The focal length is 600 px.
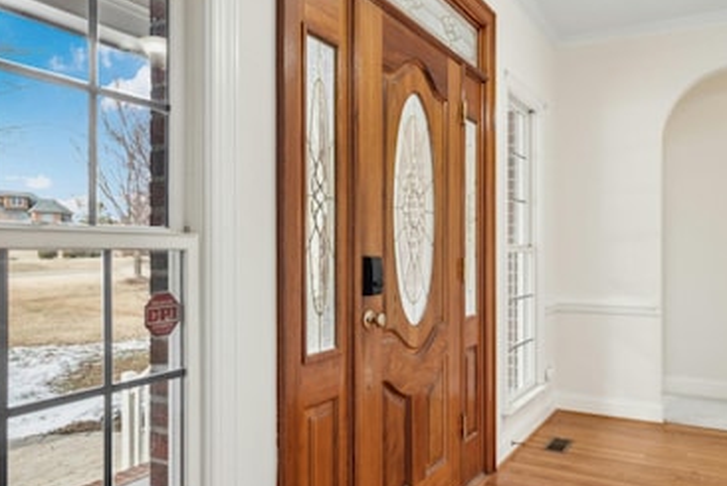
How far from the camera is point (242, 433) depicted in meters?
1.59

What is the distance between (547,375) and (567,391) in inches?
14.5

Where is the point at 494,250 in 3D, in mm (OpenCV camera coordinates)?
(722, 42, 3279)

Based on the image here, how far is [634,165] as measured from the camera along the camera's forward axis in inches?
169

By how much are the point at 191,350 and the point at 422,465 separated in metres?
1.48

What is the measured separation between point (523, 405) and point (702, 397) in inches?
79.2

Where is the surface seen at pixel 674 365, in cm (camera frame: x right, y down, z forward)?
(262, 103, 497)

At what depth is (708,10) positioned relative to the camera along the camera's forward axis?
3.94 m

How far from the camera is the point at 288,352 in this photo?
1.74 meters

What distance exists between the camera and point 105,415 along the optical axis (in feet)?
4.32

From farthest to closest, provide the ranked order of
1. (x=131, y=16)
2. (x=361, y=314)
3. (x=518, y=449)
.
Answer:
(x=518, y=449), (x=361, y=314), (x=131, y=16)

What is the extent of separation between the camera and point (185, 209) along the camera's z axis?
148cm

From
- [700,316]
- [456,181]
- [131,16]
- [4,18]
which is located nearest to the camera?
[4,18]

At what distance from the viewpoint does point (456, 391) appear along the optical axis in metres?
2.92

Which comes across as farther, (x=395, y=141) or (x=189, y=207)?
(x=395, y=141)

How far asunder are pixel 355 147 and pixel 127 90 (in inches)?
35.3

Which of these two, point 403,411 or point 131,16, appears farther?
point 403,411

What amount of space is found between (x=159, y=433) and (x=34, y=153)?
0.69 metres

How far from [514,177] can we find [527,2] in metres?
1.12

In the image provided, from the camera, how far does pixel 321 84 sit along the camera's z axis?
78.6 inches

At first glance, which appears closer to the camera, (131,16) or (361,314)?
(131,16)

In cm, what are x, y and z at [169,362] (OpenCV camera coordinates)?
(-46, 28, 145)

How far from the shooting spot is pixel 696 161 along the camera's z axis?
15.9 feet
